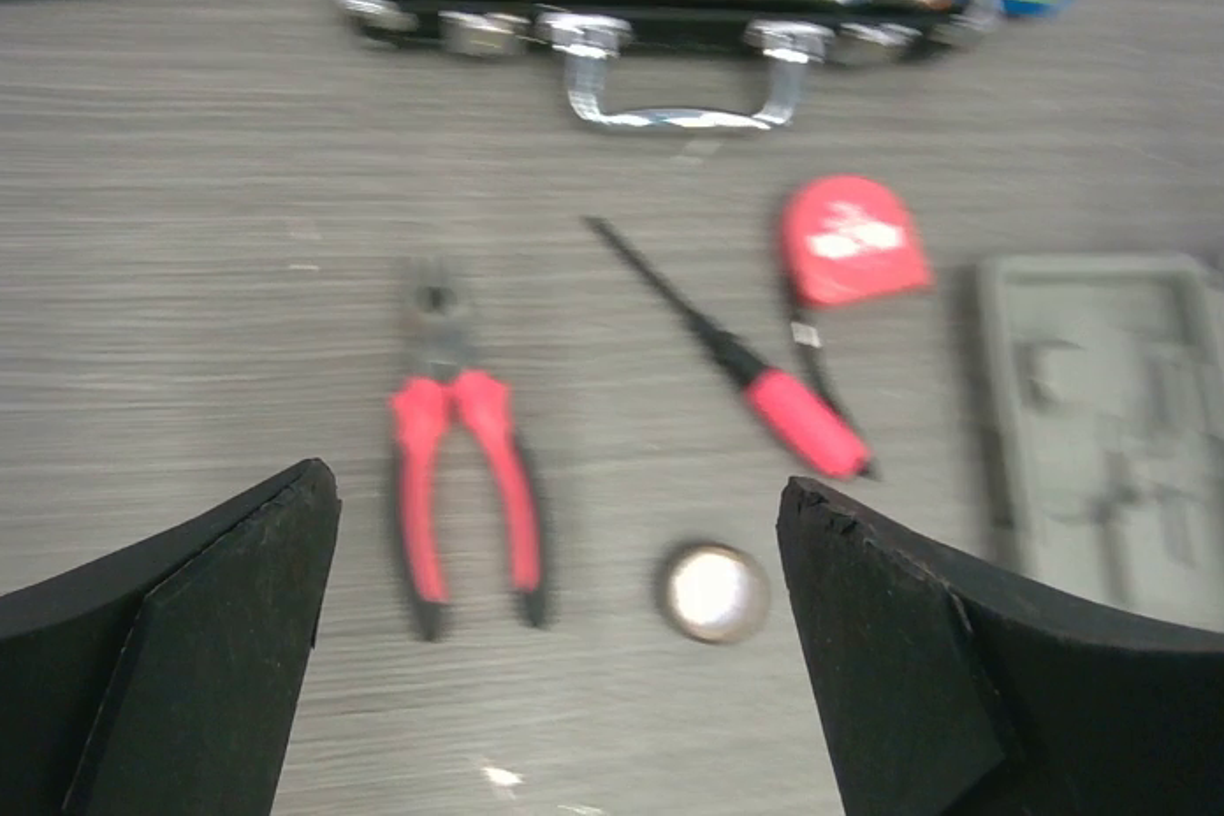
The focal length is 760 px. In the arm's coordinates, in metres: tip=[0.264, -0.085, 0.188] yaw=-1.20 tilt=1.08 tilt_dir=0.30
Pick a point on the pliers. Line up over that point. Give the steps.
Pliers: at (449, 386)
Going straight down, the gripper lands at: (507, 522)
Gap right in the image ≈ -0.024 m
Gap up in the image ≈ 0.056 m
Image right, in the arm's axes = (cos(yaw), sin(yaw)) = (cos(-1.20), sin(-1.20)) = (0.362, -0.932)
Image up, in the arm's axes = (-sin(yaw), cos(yaw)) = (0.932, 0.362)
Move = gap right × image right + gap up × image up = -0.024 × (0.362, -0.932) + 0.056 × (0.932, 0.362) = (0.044, 0.043) m
New position = tip + move = (0.264, -0.085) + (0.044, 0.043) = (0.308, -0.042) m
Distance to move = √(0.044² + 0.043²) = 0.062 m
Already lined up (within 0.02 m)? 0.062 ≥ 0.02, so no
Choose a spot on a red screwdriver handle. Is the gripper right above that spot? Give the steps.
Red screwdriver handle: at (786, 403)
Going straight down, the gripper lands at: (507, 522)
Gap right in the image ≈ 0.119 m
Gap up in the image ≈ 0.050 m
Image right, in the arm's axes = (cos(yaw), sin(yaw)) = (cos(-1.20), sin(-1.20)) = (0.362, -0.932)
Image up, in the arm's axes = (-sin(yaw), cos(yaw)) = (0.932, 0.362)
Move = gap right × image right + gap up × image up = 0.119 × (0.362, -0.932) + 0.050 × (0.932, 0.362) = (0.090, -0.093) m
New position = tip + move = (0.264, -0.085) + (0.090, -0.093) = (0.354, -0.178) m
Distance to move = √(0.090² + (-0.093)²) = 0.129 m
Lined up (within 0.02 m)? 0.129 ≥ 0.02, so no
